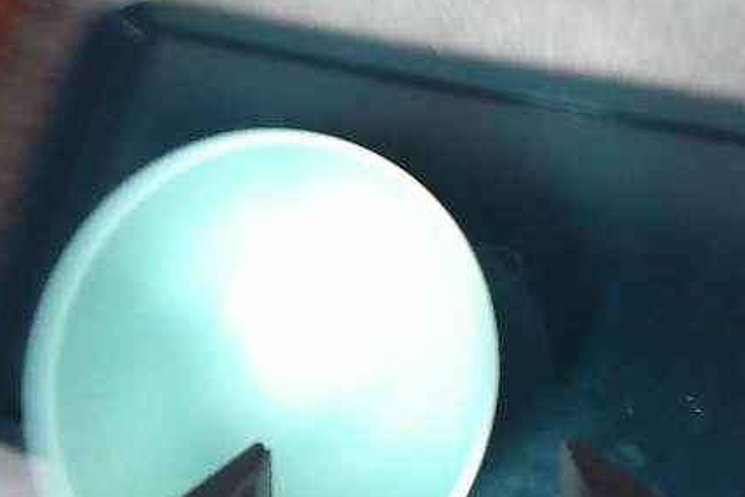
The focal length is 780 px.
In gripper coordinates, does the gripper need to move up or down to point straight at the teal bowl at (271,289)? down
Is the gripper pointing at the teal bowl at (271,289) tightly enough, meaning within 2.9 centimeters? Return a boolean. false
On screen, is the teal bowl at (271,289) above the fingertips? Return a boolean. true
